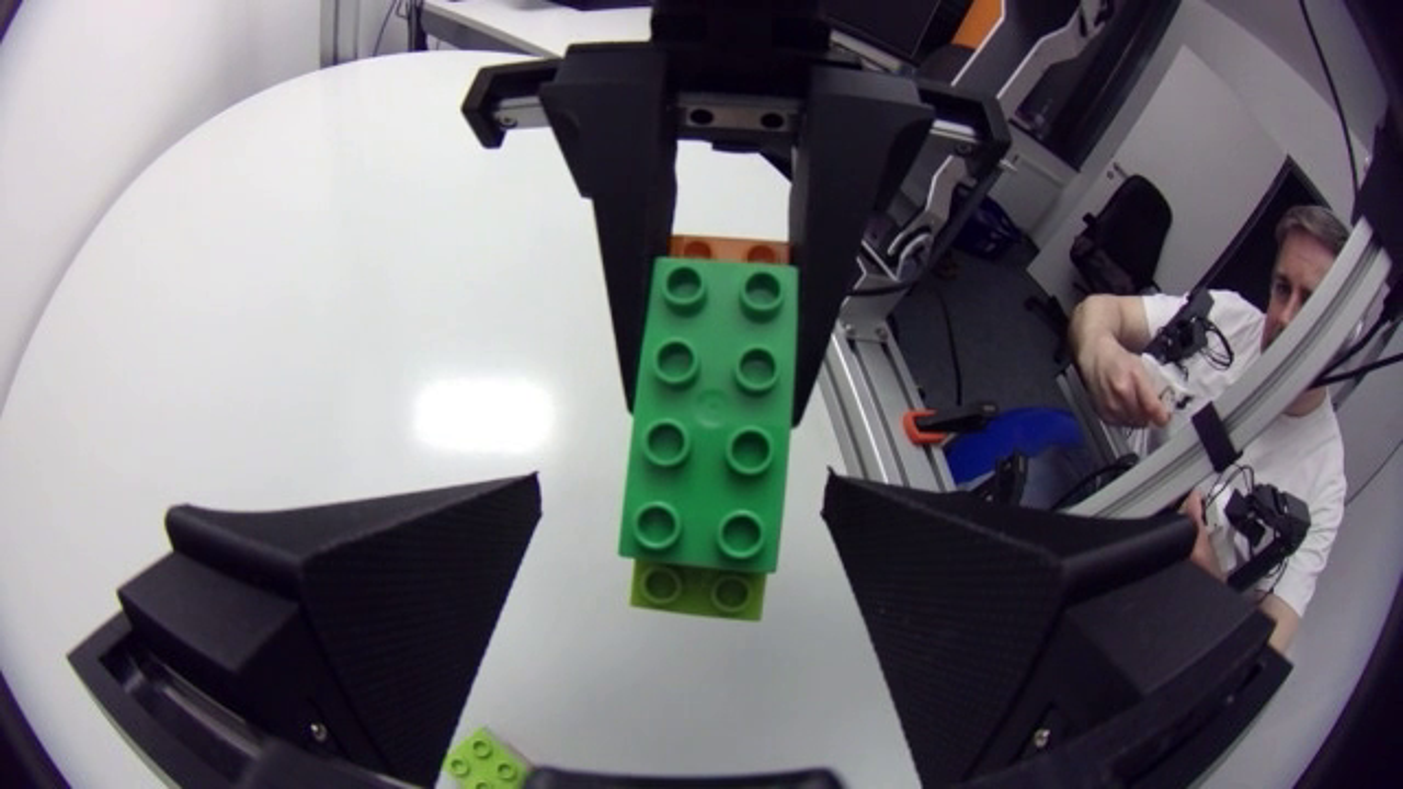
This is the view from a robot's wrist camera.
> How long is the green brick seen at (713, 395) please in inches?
2.4
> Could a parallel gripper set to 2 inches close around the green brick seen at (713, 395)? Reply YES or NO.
YES
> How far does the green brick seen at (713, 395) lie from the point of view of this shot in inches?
3.8
